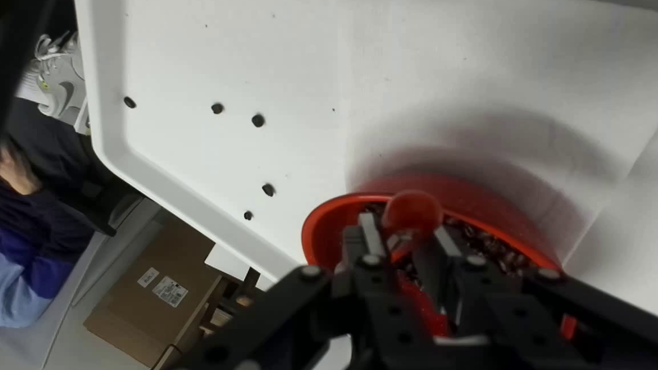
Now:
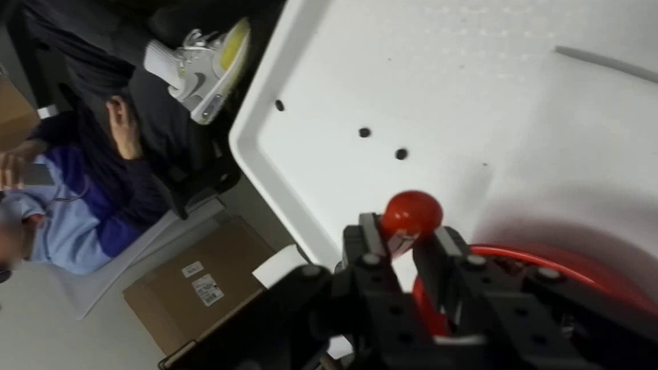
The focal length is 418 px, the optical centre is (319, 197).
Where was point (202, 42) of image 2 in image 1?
[54, 48]
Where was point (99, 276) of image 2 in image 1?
[45, 322]
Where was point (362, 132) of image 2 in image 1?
[215, 108]
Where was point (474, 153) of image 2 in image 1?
[319, 101]
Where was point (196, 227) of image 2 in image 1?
[138, 235]
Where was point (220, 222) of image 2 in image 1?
[161, 222]
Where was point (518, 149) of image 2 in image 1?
[352, 88]
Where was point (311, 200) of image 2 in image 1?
[202, 188]
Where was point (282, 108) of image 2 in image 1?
[133, 104]
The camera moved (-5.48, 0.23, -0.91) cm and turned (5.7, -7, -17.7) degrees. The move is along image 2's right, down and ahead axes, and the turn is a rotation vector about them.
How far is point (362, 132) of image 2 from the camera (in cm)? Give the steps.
Match in image 1: (215, 108)
Lens distortion: small
Corrected for the turn = (215, 108) rotated by (-5.7, 7, 17.7) degrees = (293, 133)
Shift in x = 293 - 362 = -69 px
Pixels from centre = 293 - 319 = -26 px
Depth = (focal length * move right - pixels from centre * move ahead) / shift = (418 * (-5.48) - (-26) * (-0.91)) / (-69) = (-2290.64 - 23.66) / (-69) = -2314.3 / (-69) = 33.5 cm
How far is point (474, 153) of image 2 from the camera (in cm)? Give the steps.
Match in image 1: (319, 101)
Lens distortion: small
Corrected for the turn = (319, 101) rotated by (-5.7, 7, 17.7) degrees = (392, 155)
Shift in x = 392 - 474 = -82 px
Pixels from centre = 392 - 319 = 73 px
Depth = (focal length * move right - pixels from centre * move ahead) / shift = (418 * (-5.48) - 73 * (-0.91)) / (-82) = (-2290.64 - (-66.43)) / (-82) = -2224.21 / (-82) = 27.1 cm
